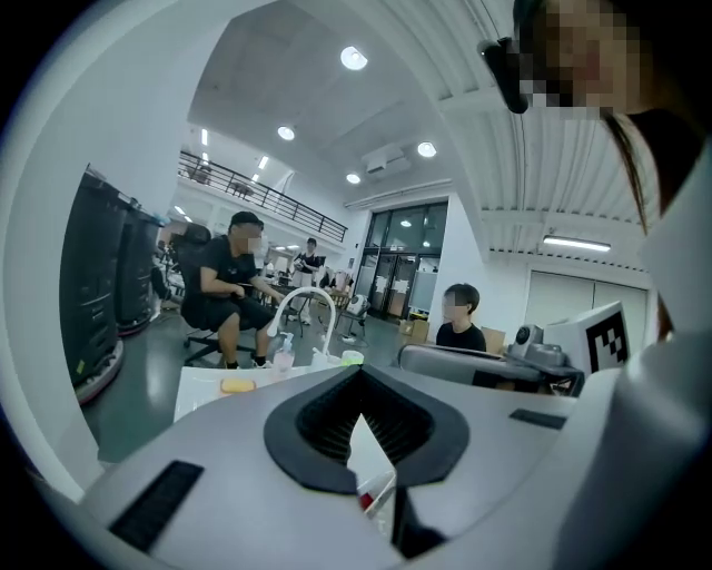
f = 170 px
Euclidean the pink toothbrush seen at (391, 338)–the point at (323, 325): not in the image
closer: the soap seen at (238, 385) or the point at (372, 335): the soap seen at (238, 385)
